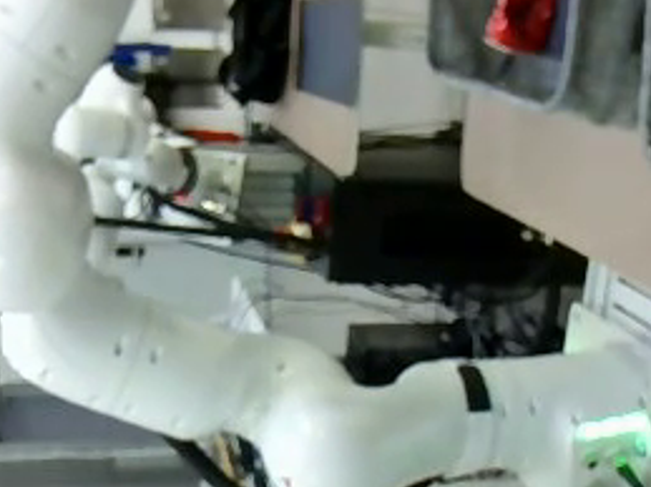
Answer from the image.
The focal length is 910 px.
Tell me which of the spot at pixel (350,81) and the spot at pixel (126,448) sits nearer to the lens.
spot at pixel (350,81)
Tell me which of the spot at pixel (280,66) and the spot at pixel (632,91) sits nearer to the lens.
spot at pixel (632,91)
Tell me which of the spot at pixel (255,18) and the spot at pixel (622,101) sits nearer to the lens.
spot at pixel (622,101)
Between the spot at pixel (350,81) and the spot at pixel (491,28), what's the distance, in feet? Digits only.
3.7
